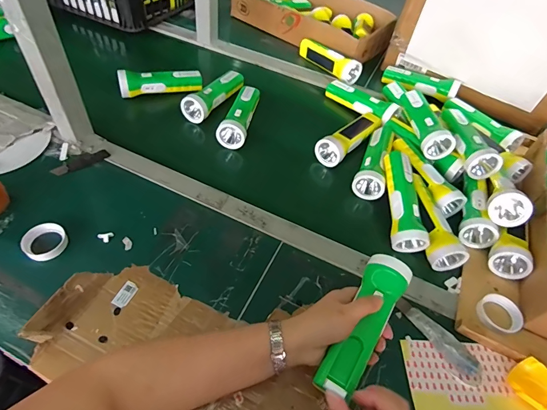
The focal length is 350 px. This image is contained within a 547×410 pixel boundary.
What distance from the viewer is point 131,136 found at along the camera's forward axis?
0.74m

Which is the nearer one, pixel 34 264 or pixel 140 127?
pixel 34 264

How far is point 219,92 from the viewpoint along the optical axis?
0.71 metres

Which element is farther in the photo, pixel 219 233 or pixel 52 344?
pixel 219 233

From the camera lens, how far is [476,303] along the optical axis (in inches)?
19.71

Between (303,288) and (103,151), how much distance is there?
16.57 inches

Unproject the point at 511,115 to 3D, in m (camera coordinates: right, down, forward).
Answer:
(0.523, -0.196, 0.775)

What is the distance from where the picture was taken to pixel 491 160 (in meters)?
0.58

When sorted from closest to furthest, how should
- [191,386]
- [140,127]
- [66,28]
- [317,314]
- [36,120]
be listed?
1. [191,386]
2. [317,314]
3. [36,120]
4. [140,127]
5. [66,28]

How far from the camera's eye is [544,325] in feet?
1.47

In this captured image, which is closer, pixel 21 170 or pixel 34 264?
pixel 34 264

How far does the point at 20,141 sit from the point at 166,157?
252 millimetres

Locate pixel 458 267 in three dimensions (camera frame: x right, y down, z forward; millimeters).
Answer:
(280, 95, 531)

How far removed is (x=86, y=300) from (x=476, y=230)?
57.1cm

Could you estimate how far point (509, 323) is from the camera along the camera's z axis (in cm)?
48.1

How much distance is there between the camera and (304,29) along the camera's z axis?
87.8cm

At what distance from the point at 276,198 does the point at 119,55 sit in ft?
2.16

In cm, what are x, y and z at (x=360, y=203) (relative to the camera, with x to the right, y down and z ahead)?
(15.9, -0.3, 64.1)

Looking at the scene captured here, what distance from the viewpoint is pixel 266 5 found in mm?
934

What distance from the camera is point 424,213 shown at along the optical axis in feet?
1.80

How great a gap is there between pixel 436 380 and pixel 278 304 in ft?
0.70

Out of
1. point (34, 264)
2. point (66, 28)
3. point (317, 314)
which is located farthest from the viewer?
point (66, 28)

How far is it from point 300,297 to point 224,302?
0.10 m
